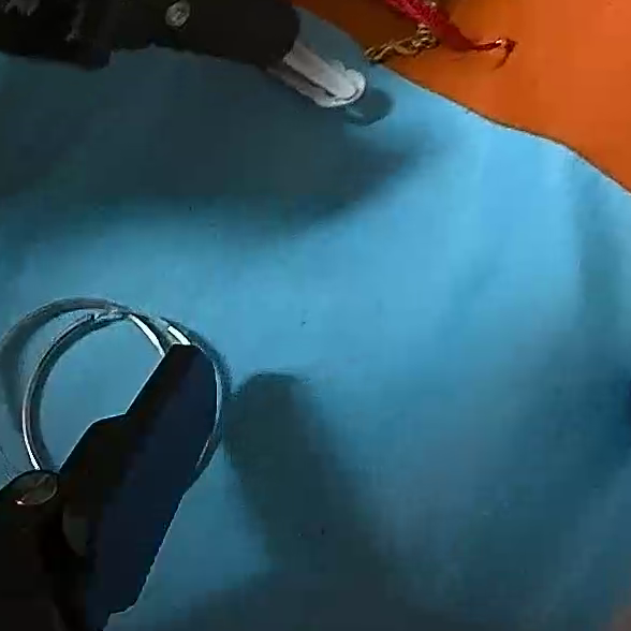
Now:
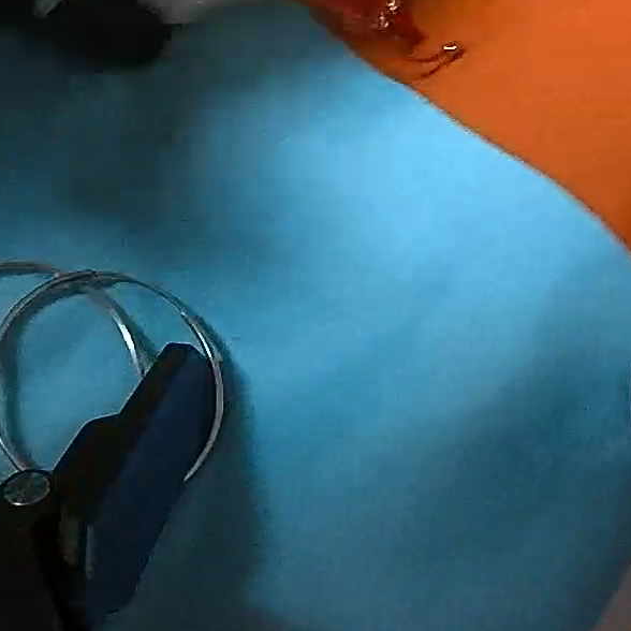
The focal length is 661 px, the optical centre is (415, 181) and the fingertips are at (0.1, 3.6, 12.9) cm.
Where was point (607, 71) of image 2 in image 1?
out of view
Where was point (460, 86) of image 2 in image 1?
[500, 85]
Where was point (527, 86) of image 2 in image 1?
[561, 71]
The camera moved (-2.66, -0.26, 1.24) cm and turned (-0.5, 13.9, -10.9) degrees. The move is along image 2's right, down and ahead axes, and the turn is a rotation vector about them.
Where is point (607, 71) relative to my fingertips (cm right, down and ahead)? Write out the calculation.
Same point in image 1: out of view, so can't triangulate
Depth ≈ 15.5 cm
Right of the camera ≈ 4.7 cm
Down from the camera ≈ -2.7 cm
Offset = (right, down, depth) − fingertips = (4.7, -2.7, 15.5) − (0.1, 3.6, 12.9) = (4.6, -6.3, 2.6) cm
Would closing now pinch that exact spot? no
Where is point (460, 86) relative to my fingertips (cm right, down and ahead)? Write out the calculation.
Same point in image 1: (500, 85)
Lens distortion: small
Without the rotation = (500, 85) rotated by (0.5, -13.9, 10.9) degrees = (357, 82)
Disparity in x = 357 − 460 = -103 px
Pixels from centre = 357 − 415 = -58 px
Depth = (focal length × move right − pixels from centre × move ahead) ÷ disparity = (661 × (-2.66) − (-58) × 1.24) ÷ (-103) = (-1758.26 − (-71.92)) ÷ (-103) = -1686.34 ÷ (-103) = 16.4 cm
Right of the camera = (x − centre x) × depth ÷ focal length = (460 − 415) × 16.4 ÷ 661 = 1.1 cm
Down from the camera = (y − centre y) × depth ÷ focal length = (86 − 181) × 16.4 ÷ 661 = -2.4 cm
Offset = (right, down, depth) − fingertips = (1.1, -2.4, 16.4) − (0.1, 3.6, 12.9) = (1.0, -6.0, 3.5) cm
Would closing now pinch that exact spot? no
